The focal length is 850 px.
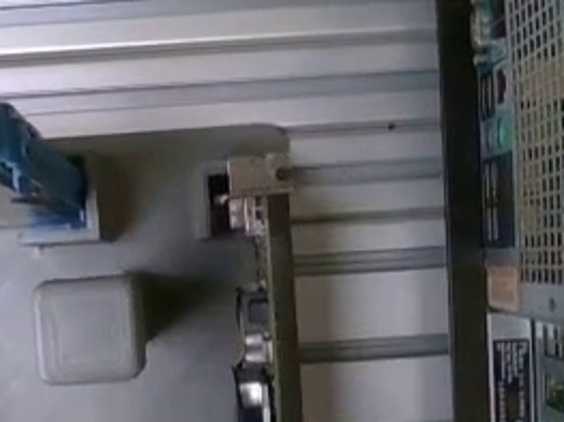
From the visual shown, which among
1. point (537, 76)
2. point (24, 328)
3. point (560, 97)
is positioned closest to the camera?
point (560, 97)

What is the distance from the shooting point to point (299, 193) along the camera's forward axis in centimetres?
38.0

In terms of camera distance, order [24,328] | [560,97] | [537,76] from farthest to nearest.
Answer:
1. [24,328]
2. [537,76]
3. [560,97]

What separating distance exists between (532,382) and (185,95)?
0.20 metres

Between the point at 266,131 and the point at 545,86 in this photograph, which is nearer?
the point at 545,86

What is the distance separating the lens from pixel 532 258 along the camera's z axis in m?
0.31

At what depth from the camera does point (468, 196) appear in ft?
1.19

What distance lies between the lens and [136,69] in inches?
14.93

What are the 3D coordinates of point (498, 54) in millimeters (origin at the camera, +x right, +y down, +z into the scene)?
(83, -60, 339)

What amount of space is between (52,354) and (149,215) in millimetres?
146

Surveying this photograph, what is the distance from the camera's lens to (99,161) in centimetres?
36.8

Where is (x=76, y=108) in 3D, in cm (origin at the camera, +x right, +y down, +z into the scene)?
(-9.2, -4.5, 37.7)

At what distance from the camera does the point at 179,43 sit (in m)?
0.38

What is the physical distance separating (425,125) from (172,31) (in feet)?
0.39

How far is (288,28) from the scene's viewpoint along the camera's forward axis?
1.260 ft

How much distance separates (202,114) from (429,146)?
0.10 meters

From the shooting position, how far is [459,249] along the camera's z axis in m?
0.36

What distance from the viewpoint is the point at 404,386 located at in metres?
0.38

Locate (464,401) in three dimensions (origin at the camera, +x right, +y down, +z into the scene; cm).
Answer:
(7.8, 8.2, 36.1)

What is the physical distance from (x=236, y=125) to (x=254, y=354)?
115 millimetres

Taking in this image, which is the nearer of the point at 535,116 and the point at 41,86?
the point at 535,116

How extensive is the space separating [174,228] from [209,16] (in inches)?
3.76
